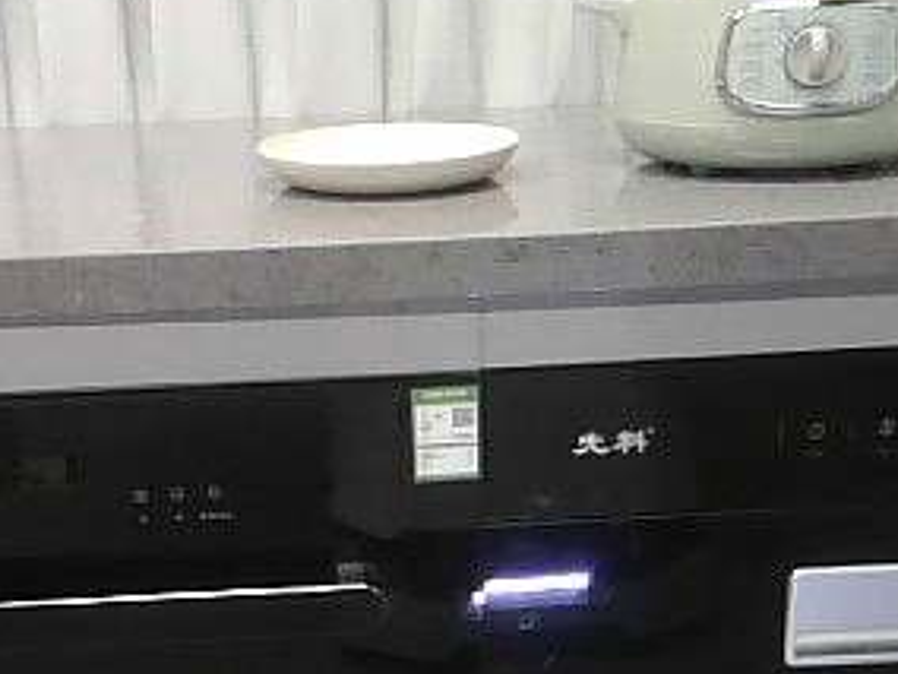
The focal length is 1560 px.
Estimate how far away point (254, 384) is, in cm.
102.3
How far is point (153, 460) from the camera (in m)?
1.038
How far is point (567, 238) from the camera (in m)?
0.962
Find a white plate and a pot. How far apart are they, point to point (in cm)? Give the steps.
White plate: pixel (374, 169), depth ≈ 107.3 cm
Pot: pixel (766, 71), depth ≈ 103.9 cm
Offset across the image ≈ 26.4 cm
Depth offset = 107.3 − 103.9 = 3.4 cm
Distance = √(offset across the image² + depth offset²) = √(26.4² + 3.4²) = 26.6 cm
